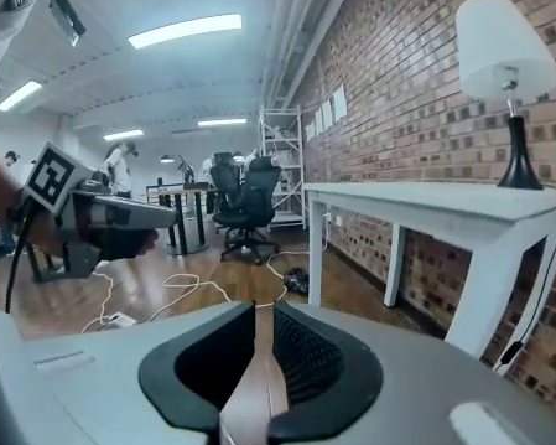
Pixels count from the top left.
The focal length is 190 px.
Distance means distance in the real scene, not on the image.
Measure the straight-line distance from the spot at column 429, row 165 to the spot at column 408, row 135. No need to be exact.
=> Roughly 0.2 m
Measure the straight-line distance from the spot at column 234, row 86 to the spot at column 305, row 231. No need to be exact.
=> Roughly 3.4 m
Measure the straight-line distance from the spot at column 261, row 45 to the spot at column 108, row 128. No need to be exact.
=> Roughly 5.1 m
